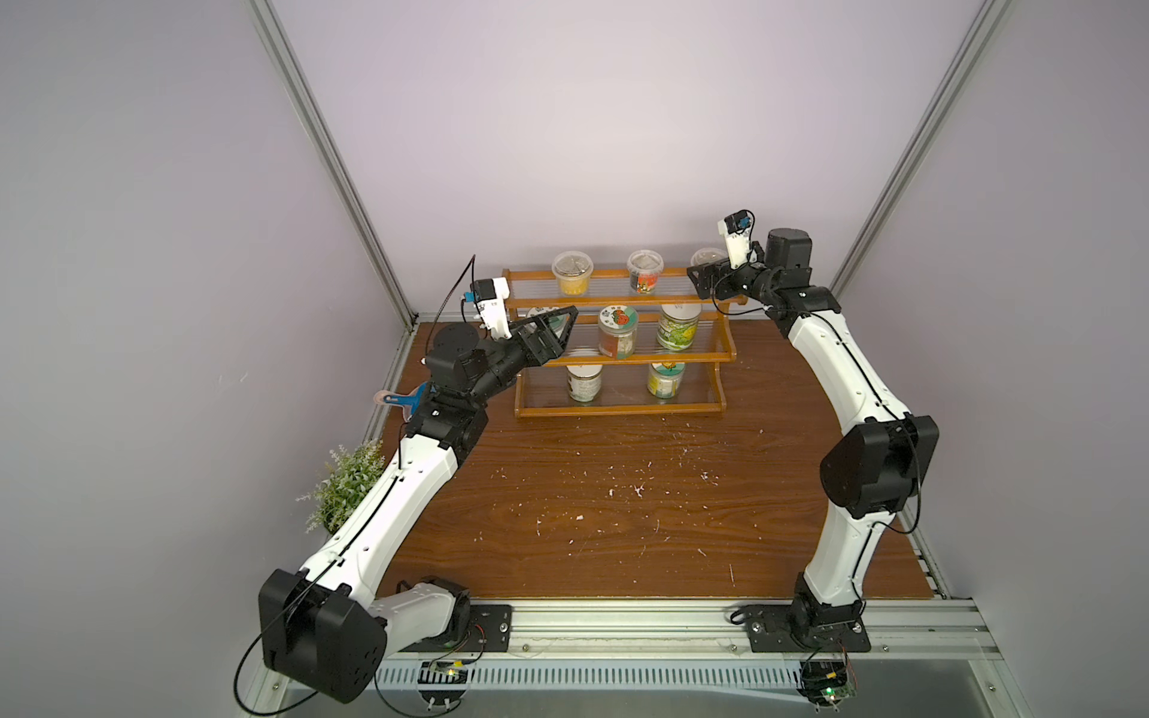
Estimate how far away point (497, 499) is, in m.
0.905
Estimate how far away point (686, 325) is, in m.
0.898
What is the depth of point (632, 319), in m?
0.894
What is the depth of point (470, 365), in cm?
54.1
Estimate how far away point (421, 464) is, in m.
0.500
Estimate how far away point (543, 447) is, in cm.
97.9
